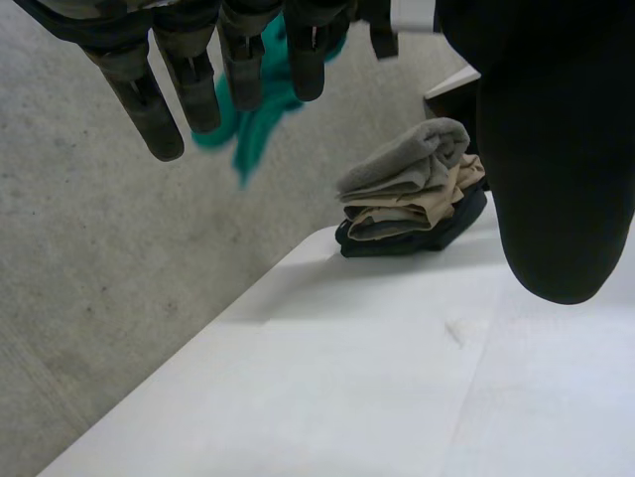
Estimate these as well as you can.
Prompt: What is the depth value of point [270, 164]? I need it in centimetres.
Response: 95.8

Prompt: What's the camera's distance to point [457, 433]? I need it in centimetres.
Response: 31.0

Prompt: What's the camera's distance to point [62, 312]? I need it in centimetres.
Response: 58.8

Prompt: Depth estimate for point [431, 76], please. I need it in centimetres.
Response: 179.2

Prompt: which is deeper point [83, 74] or point [386, 340]
Response: point [83, 74]

